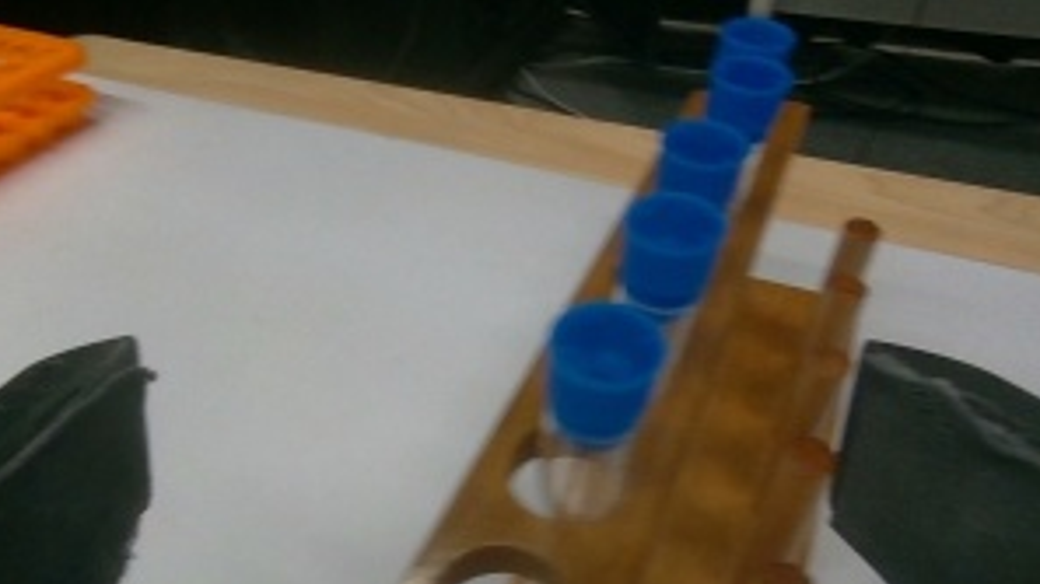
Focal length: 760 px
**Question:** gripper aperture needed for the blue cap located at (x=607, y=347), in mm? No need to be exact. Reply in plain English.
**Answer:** To fit around the blue cap located at (x=607, y=347), the fingers should spread 14 mm.

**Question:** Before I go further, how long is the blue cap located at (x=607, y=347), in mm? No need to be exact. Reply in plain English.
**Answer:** Measured end to end, the blue cap located at (x=607, y=347) is approximately 20 mm.

